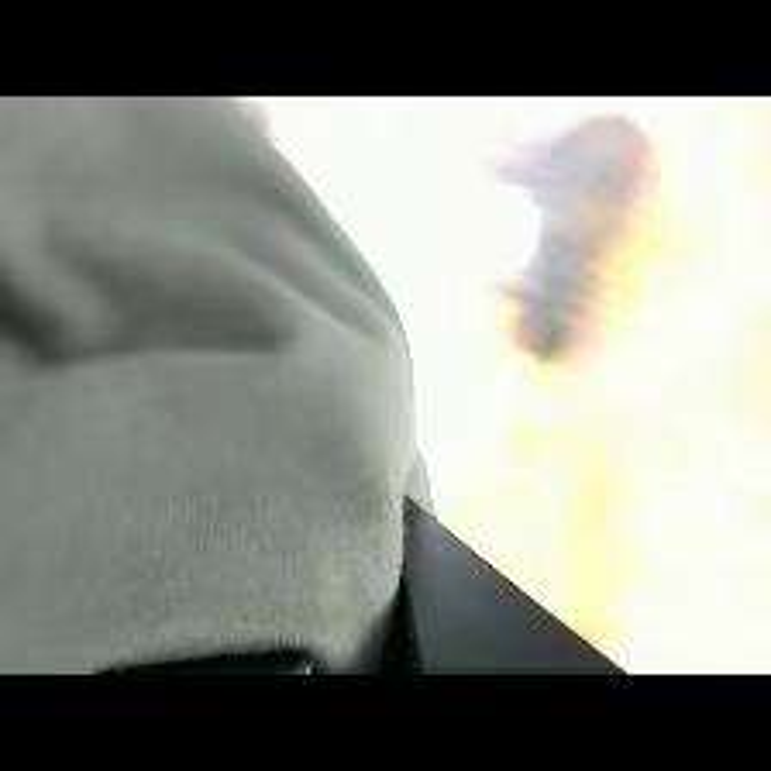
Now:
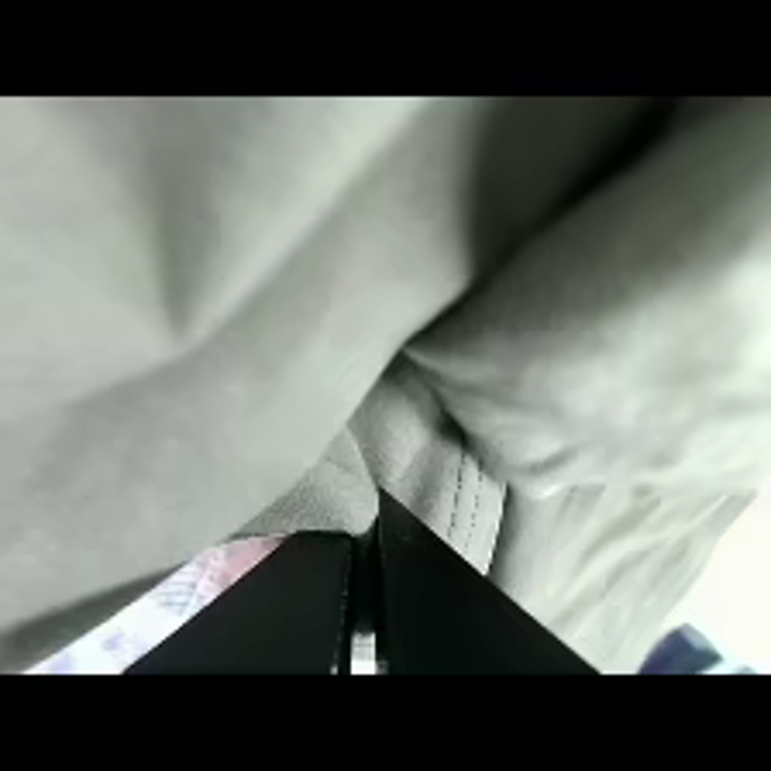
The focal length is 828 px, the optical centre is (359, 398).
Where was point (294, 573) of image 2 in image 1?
on the gripper
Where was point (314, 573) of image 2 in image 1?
on the gripper
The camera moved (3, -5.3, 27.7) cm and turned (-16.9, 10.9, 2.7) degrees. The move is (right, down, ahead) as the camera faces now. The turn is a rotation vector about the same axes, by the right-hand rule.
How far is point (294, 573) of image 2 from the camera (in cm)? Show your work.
Match in image 1: it moves with the camera, so can't triangulate
Estimated depth ~ 12.3 cm
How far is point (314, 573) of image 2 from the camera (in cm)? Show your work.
Match in image 1: it moves with the camera, so can't triangulate
Estimated depth ~ 12.3 cm
